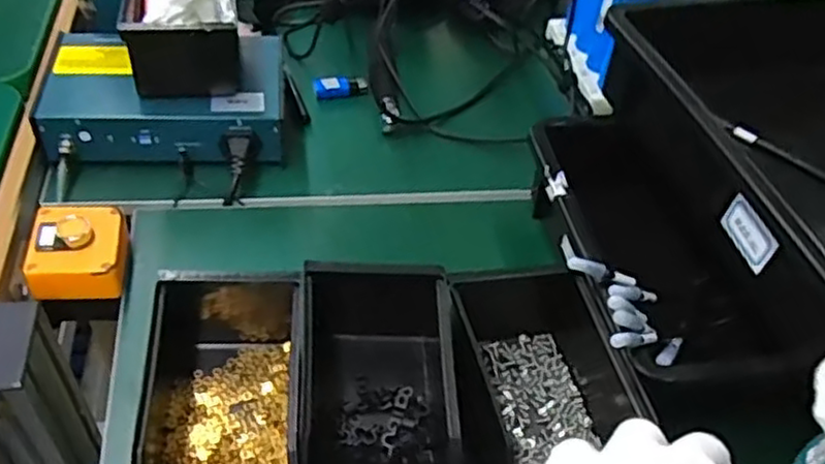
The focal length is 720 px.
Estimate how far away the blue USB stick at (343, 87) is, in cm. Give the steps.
Edge pixels: (313, 90), (367, 84)
Actual size ~ 6.0 cm
Size in pixels = sqrt((367 - 313)**2 + (90 - 84)**2) = 54 px
Depth = focal length * actual size / size in pixels = 720 * 6.0 / 54 = 80.0 cm
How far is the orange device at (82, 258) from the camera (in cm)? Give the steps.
Edge pixels: (25, 252), (129, 252)
Actual size ~ 8.7 cm
Size in pixels = 129 - 25 = 104 px
Depth = focal length * actual size / size in pixels = 720 * 8.7 / 104 = 60.2 cm
